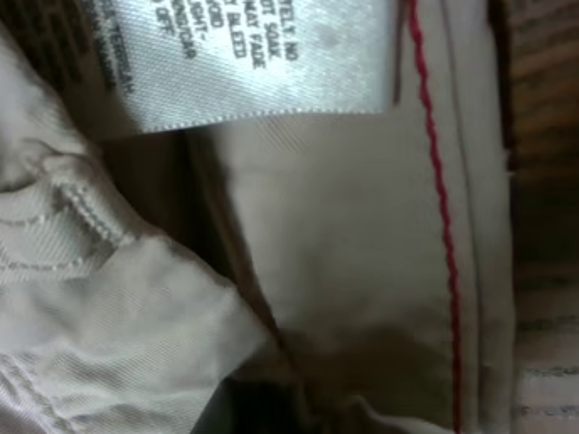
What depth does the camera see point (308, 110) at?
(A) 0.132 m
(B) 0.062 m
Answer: (B) 0.062 m
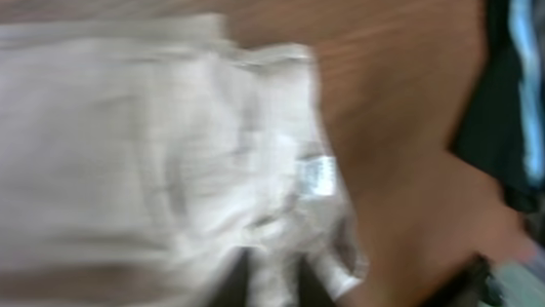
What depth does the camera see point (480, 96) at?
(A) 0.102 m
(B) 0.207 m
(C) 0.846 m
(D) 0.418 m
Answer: (D) 0.418 m
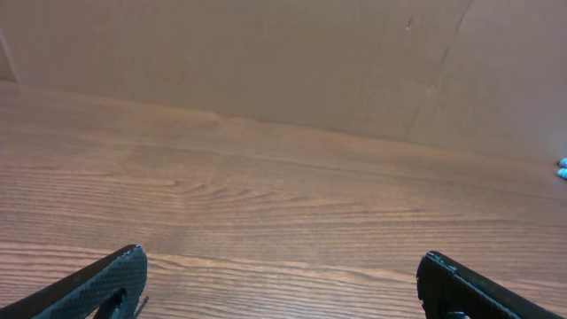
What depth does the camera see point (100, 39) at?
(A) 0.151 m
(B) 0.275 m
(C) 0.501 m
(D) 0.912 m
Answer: (C) 0.501 m
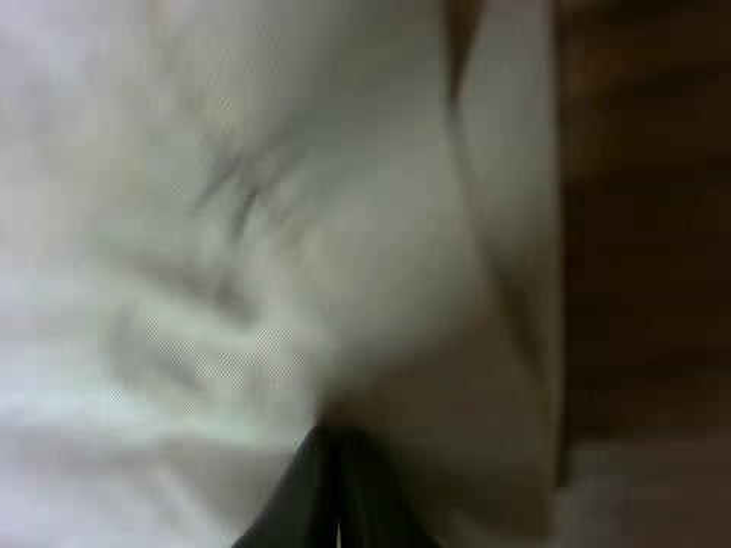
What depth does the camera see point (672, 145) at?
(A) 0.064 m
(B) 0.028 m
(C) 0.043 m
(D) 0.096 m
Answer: (A) 0.064 m
